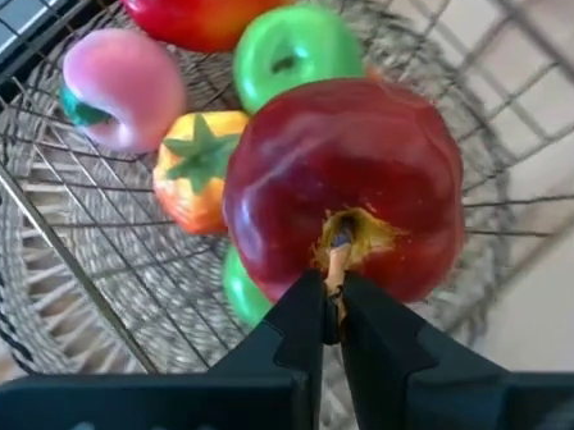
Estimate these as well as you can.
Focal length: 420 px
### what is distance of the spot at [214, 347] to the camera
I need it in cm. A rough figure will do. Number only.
29

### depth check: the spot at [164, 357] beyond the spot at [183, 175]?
yes

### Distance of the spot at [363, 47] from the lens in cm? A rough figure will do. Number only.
31

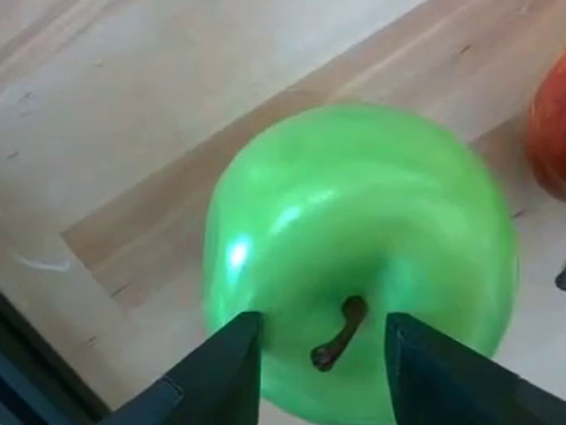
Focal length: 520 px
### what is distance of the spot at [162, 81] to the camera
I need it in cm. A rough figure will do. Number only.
15

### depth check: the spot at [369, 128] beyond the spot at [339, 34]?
no

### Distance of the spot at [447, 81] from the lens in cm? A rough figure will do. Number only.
16

